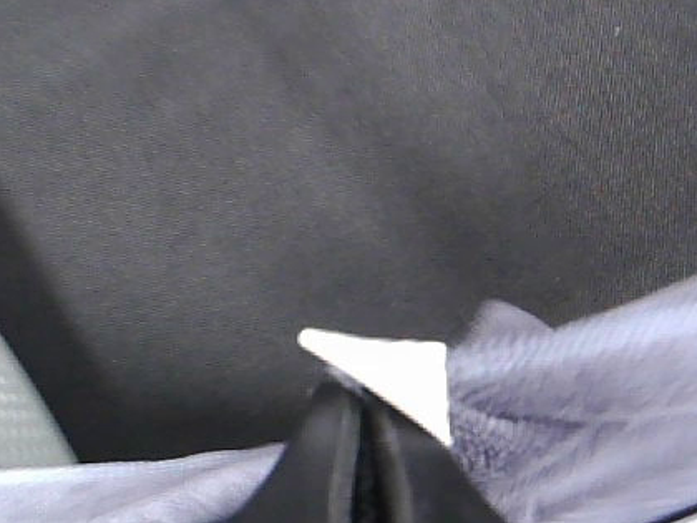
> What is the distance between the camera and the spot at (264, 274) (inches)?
Roughly 17.9 inches.
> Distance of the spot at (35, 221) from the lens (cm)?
Roughly 47.9 centimeters.
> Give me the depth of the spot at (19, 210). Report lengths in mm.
Roughly 482 millimeters.
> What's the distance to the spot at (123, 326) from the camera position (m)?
Roughly 0.460 meters.
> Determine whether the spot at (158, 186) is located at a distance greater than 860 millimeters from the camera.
No.
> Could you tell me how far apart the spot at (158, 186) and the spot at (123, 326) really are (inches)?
Roughly 3.2 inches.
